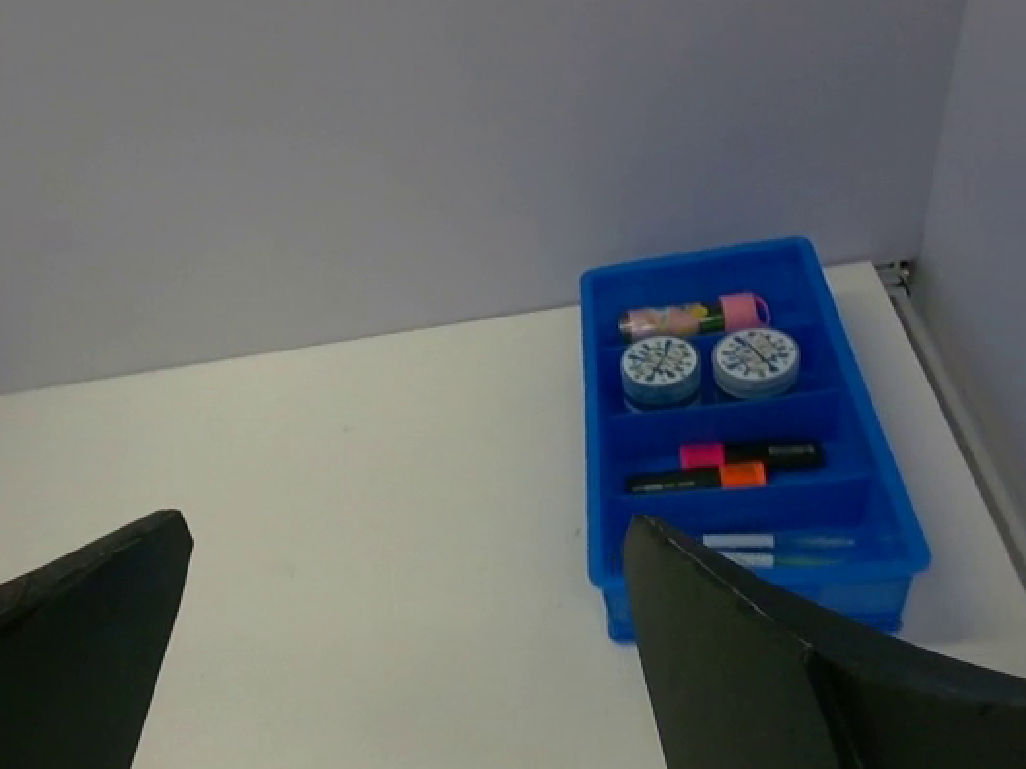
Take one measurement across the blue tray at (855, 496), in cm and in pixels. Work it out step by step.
Physical span ≈ 19.2 cm
Edges: (587, 443), (881, 432)
Apparent span = √((881 − 587)² + (443 − 432)²) = 294 px
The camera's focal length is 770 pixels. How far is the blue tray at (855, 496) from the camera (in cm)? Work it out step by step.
Depth = focal length × physical span ÷ apparent span = 770 × 19.2 ÷ 294 = 50.3 cm
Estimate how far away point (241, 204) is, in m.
0.77
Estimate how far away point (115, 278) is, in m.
0.86
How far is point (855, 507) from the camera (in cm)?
51.5
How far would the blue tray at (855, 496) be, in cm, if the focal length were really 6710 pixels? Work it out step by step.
Depth = focal length × physical span ÷ apparent span = 6710 × 19.2 ÷ 294 = 438.2 cm
